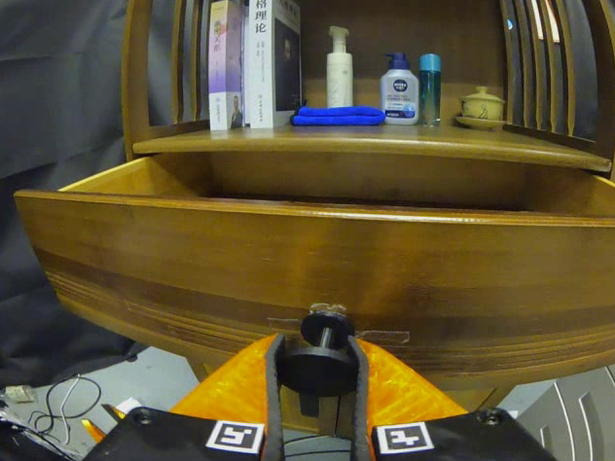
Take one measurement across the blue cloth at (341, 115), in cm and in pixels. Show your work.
Real span ≈ 13.3 cm
Edge pixels: (293, 116), (384, 115)
Apparent span = √((384 − 293)² + (116 − 115)²) = 91 px
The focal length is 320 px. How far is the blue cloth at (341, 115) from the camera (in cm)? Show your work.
Depth = focal length × real span / apparent span = 320 × 13.3 / 91 = 46.8 cm
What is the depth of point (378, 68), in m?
0.546
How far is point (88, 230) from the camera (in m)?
0.170
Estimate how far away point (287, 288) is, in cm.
15.5
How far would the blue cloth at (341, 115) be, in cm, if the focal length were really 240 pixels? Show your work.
Depth = focal length × real span / apparent span = 240 × 13.3 / 91 = 35.1 cm
